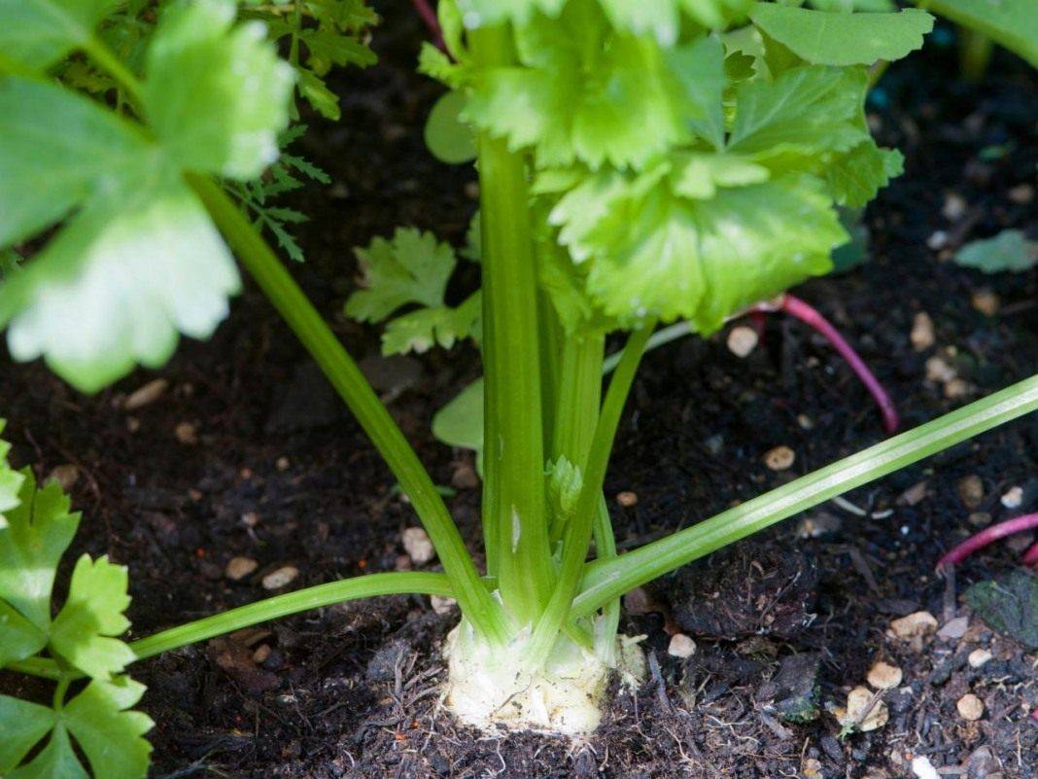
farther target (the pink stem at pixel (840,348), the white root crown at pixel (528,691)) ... the pink stem
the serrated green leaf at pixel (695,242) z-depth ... 40 cm
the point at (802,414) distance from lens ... 56 cm
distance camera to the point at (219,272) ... 36 cm
